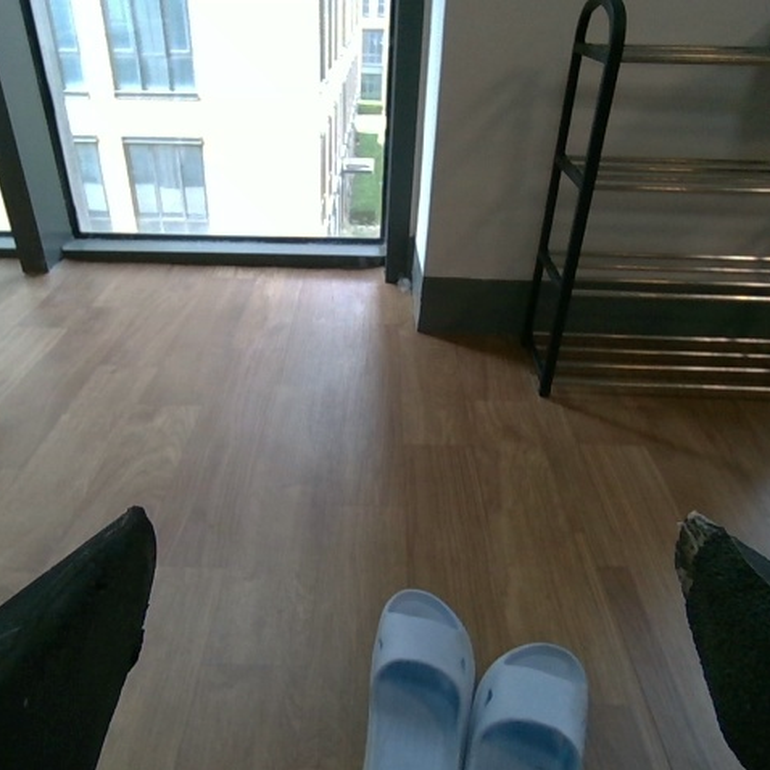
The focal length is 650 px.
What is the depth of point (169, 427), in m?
0.949
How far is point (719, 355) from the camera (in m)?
1.122
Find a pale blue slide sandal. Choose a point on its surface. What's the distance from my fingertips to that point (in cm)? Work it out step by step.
Where the fingertips would meet: at (408, 530), depth ≈ 10.2 cm
Pale blue slide sandal: at (422, 664), depth ≈ 57.2 cm
Ahead = object depth - fingertip depth = 57.2 - 10.2 = 47.0 cm
Right of the fingertips ≈ 5.4 cm
Down from the fingertips ≈ 21.9 cm
Straight-line distance = √(ahead² + right² + down²) = √(47.0² + 5.4² + 21.9²) = 52.1 cm
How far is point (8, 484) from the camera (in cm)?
83.8
